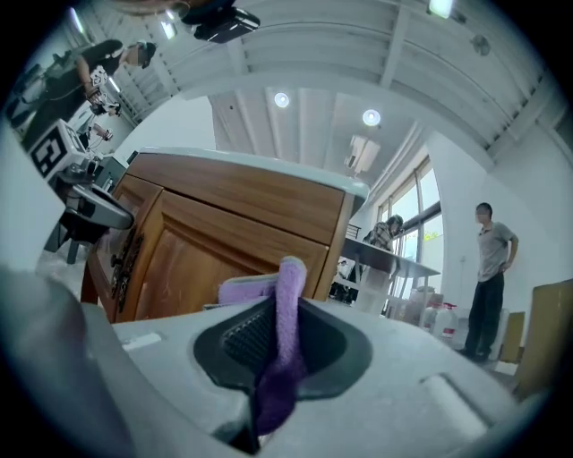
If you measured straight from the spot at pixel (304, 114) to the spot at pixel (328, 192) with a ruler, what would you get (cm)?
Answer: roughly 642 cm
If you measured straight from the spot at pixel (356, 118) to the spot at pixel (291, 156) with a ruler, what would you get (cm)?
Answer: roughly 395 cm
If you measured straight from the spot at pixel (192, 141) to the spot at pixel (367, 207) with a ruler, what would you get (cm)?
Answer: roughly 766 cm
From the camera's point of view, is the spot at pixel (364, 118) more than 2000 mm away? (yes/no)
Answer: yes
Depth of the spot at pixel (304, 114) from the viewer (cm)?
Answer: roughly 449 cm
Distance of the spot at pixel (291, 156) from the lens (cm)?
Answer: roughly 690 cm
